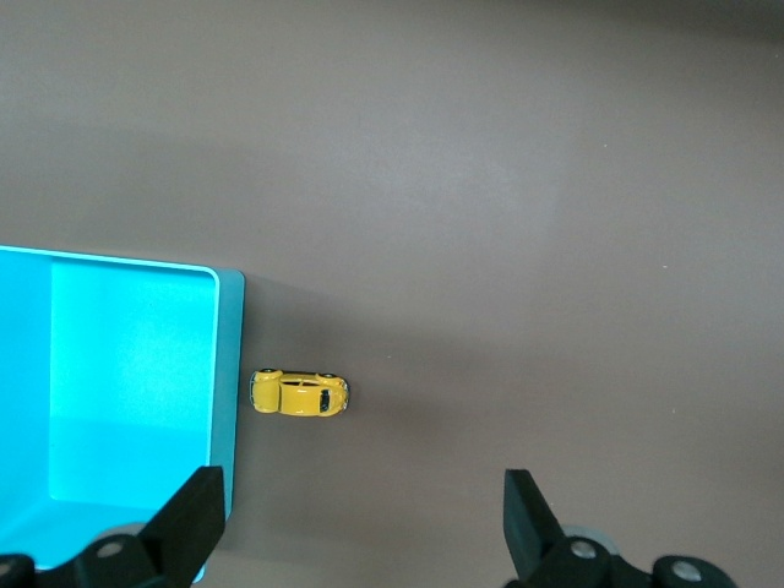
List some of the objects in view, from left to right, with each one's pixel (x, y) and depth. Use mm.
blue plastic bin: [119, 376], 556 mm
yellow toy car: [272, 390], 531 mm

